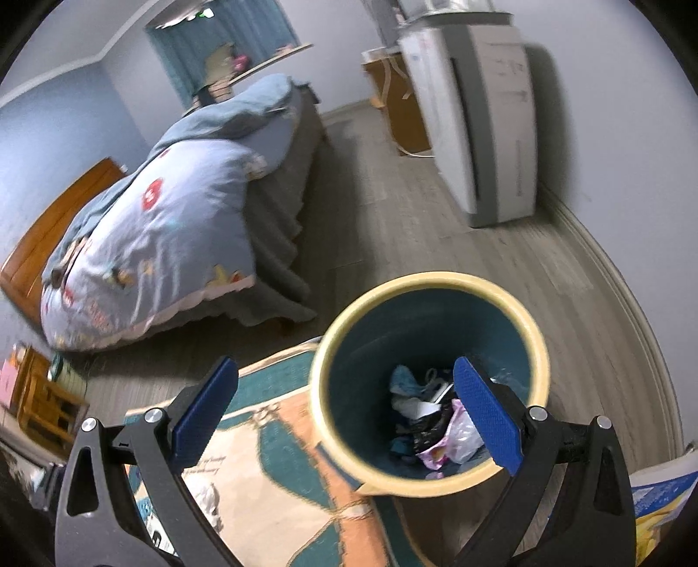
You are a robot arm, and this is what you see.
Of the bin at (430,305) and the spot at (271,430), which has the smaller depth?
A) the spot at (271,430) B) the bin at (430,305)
A
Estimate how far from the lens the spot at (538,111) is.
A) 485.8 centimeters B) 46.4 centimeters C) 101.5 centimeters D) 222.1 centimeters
B
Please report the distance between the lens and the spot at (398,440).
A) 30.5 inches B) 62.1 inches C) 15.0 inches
C
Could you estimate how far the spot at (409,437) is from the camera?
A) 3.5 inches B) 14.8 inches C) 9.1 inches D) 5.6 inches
B
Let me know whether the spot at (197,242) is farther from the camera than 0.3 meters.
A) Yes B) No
A
